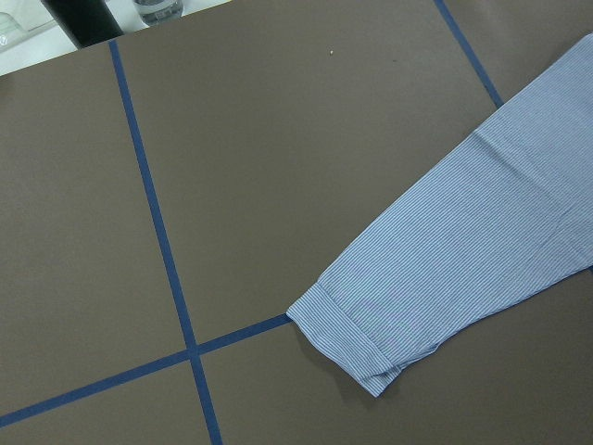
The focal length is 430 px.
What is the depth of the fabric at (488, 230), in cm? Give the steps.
Real size ≈ 16.1 cm
Edge pixels: (434, 167), (539, 290)
Apparent size = sqrt((539 - 434)^2 + (290 - 167)^2) = 162 px
Depth = focal length * real size / apparent size = 430 * 16.1 / 162 = 42.7 cm
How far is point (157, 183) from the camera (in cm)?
47.6
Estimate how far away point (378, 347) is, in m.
0.411
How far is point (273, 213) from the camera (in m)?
0.459
